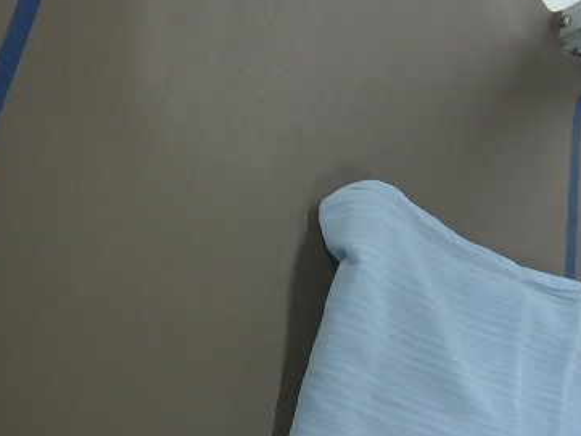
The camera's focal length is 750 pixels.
Prompt: Point (95, 258) is how far from the camera?
(a) 346 mm
(b) 514 mm
Response: (a) 346 mm

Prompt: What depth does the camera see point (480, 39) at?
(a) 249 mm
(b) 537 mm
(c) 788 mm
(d) 366 mm
Response: (b) 537 mm

Prompt: does point (382, 124) sit closer to the lens than point (247, 155) does
(a) Yes
(b) No
Response: (b) No

Prompt: Give the depth of point (152, 227) relative to the camera.
(a) 365 mm
(b) 662 mm
Response: (a) 365 mm

Prompt: Quick check: how far is point (433, 337) from point (95, 258)?
(a) 210 mm
(b) 103 mm
Response: (a) 210 mm

Prompt: distance from camera to point (451, 255)?
(a) 472 mm
(b) 1706 mm
(c) 897 mm
(d) 248 mm
Response: (a) 472 mm

Prompt: Depth to point (433, 337), please.
(a) 450 mm
(b) 266 mm
Response: (a) 450 mm

Prompt: What is the distance between point (451, 255) and point (247, 155), measured point to point?
(a) 151 mm
(b) 83 mm
(c) 46 mm
(d) 25 mm
Response: (a) 151 mm

